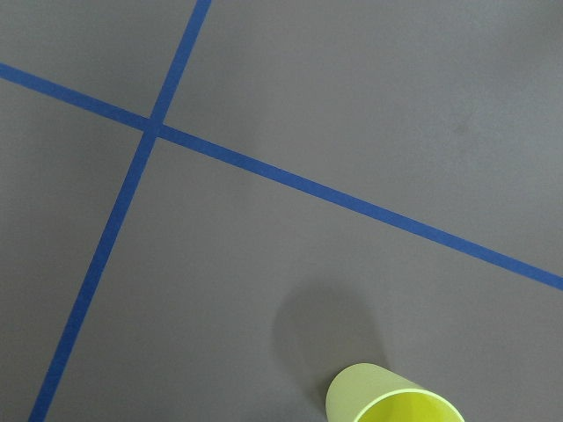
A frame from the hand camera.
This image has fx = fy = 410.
Question: Estimate the camera's range to pixel (280, 381). (Unit: cm) Number only.
Answer: 29.8

Question: how far away is pixel (424, 375) from pixel (369, 197)
(Unit: cm) Number only.
Answer: 14.3

Question: Estimate the distance between the camera and pixel (348, 184). (Unit: cm) Number only.
Answer: 31.3

